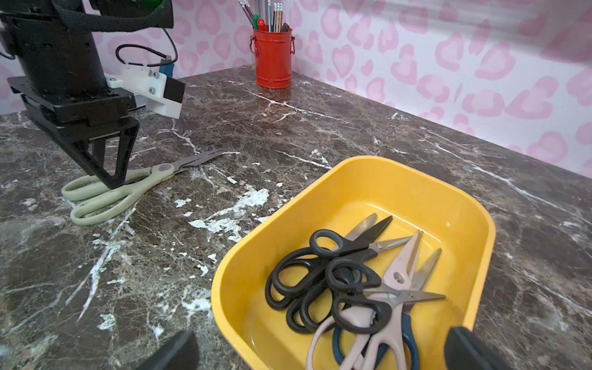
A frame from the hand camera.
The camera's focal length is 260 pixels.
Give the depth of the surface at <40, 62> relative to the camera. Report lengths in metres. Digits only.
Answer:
0.241
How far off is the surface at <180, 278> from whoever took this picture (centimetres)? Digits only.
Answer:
25.6
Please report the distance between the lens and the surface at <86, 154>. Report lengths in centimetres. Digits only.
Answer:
28.1
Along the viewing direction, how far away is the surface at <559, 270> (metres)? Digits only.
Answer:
0.263
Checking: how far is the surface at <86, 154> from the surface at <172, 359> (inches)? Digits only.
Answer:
10.8
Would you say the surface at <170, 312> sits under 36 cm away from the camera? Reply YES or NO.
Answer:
YES
